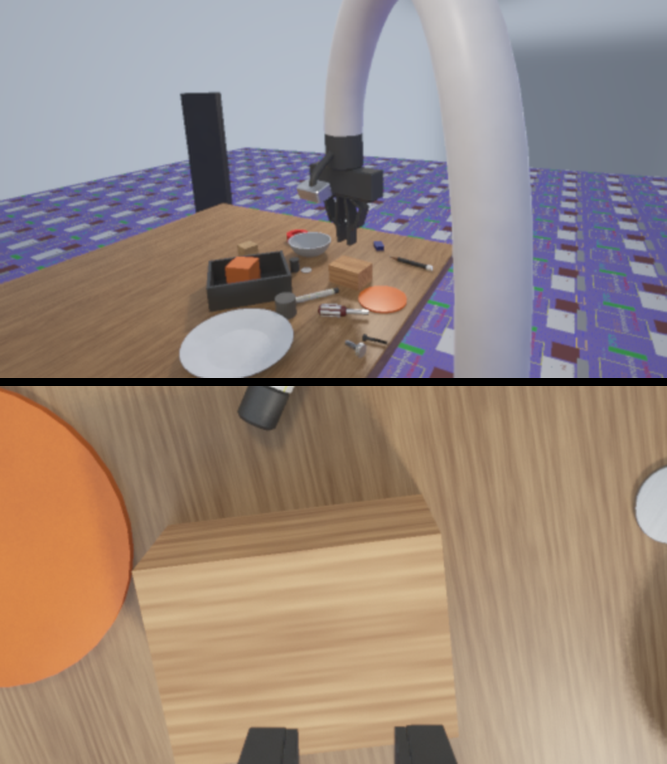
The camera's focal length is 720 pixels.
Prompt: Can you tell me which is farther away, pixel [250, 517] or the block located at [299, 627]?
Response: Pixel [250, 517] is farther.

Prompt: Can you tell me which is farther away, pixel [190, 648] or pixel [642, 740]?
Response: Pixel [642, 740] is farther.

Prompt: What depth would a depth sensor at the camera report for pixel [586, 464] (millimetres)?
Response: Around 189 mm.

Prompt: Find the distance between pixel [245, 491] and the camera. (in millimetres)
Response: 191 mm, roughly.

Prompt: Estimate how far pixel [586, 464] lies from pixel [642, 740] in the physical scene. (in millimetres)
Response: Looks like 88 mm.

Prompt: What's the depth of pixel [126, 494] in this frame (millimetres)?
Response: The camera is 192 mm from pixel [126, 494].

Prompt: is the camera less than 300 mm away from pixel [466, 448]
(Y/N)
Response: Y

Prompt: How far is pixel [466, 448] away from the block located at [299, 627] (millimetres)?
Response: Looks like 66 mm.

